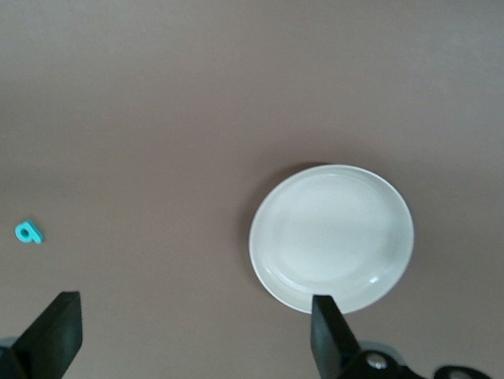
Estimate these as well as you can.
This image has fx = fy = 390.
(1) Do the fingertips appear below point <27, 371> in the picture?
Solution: no
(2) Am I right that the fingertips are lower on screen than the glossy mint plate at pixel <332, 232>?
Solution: yes
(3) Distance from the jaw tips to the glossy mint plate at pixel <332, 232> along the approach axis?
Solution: about 32.1 cm
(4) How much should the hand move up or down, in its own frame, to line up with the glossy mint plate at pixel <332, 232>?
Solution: down 6.8 cm
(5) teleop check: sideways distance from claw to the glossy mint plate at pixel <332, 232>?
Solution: right 14.7 cm
